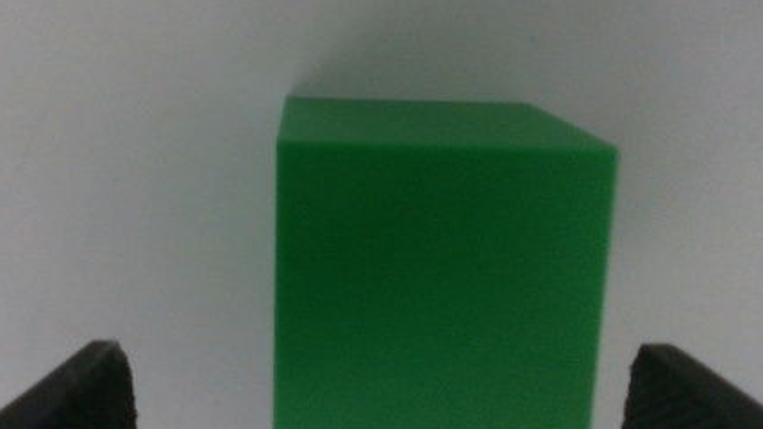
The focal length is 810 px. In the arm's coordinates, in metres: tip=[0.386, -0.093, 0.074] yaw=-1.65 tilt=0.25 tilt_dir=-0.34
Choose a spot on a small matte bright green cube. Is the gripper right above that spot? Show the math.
Small matte bright green cube: pixel (436, 279)
Spot straight below the gripper: (375, 406)
Gap right in the image ≈ 0.008 m
Gap up in the image ≈ 0.020 m
Image right, in the arm's axes = (cos(yaw), sin(yaw)) = (cos(-1.65), sin(-1.65)) = (-0.079, -0.997)
Image up, in the arm's axes = (-sin(yaw), cos(yaw)) = (0.997, -0.079)
Move = gap right × image right + gap up × image up = 0.008 × (-0.079, -0.997) + 0.020 × (0.997, -0.079) = (0.019, -0.010) m
Target = tip + move = (0.386, -0.093) + (0.019, -0.010) = (0.405, -0.103) m
Length of the move = √(0.019² + (-0.010)²) = 0.021 m
Lined up (within 0.02 m)? 0.021 ≥ 0.02, so no
